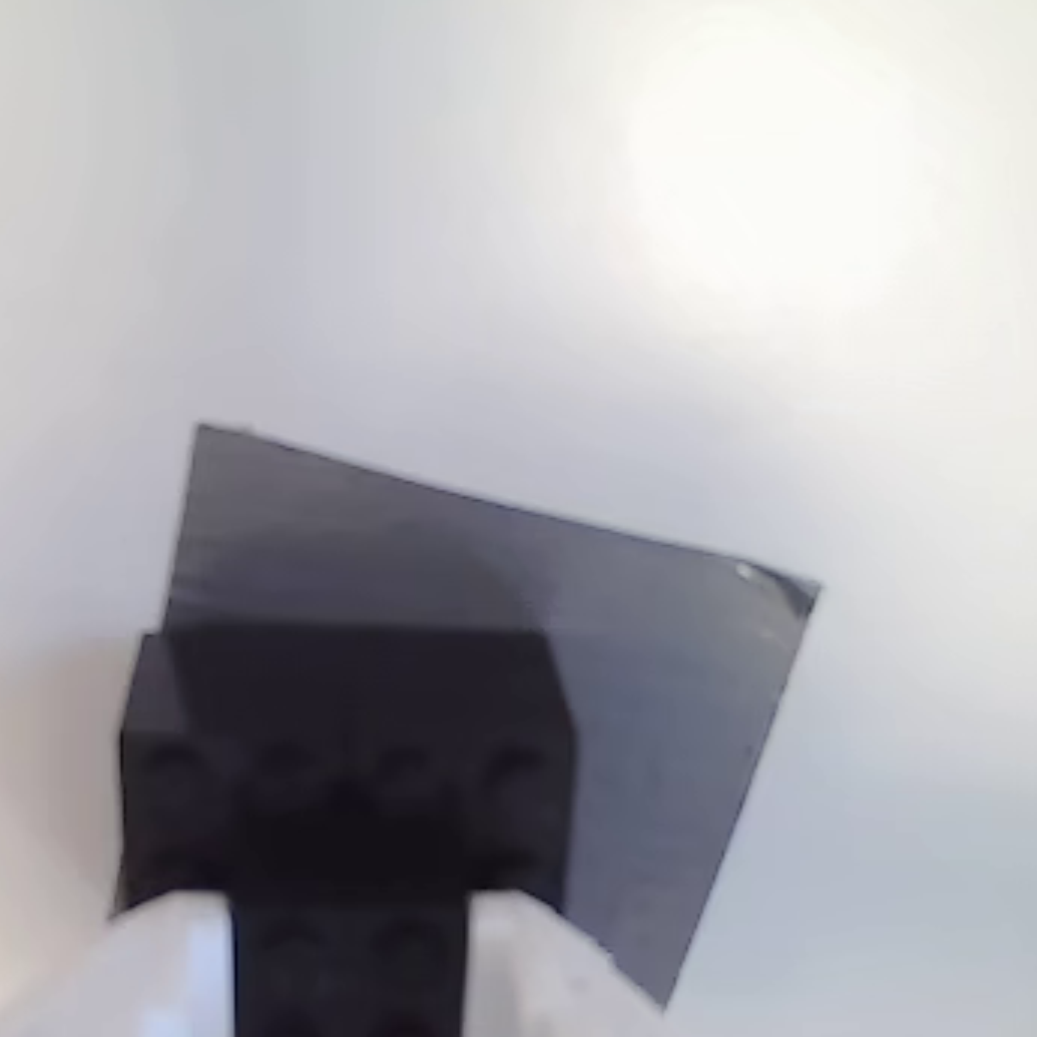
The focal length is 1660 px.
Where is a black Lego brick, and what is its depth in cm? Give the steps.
Pixel: (338, 776)
Edge pixels: (124, 862), (566, 862)
Span in pixels = 566 - 124 = 442 px
Real span: about 3.2 cm
Depth = focal length * real span / span in pixels = 1660 * 3.2 / 442 = 12.0 cm
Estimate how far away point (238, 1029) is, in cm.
11.9
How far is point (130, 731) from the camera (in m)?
0.11
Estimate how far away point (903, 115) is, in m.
0.11
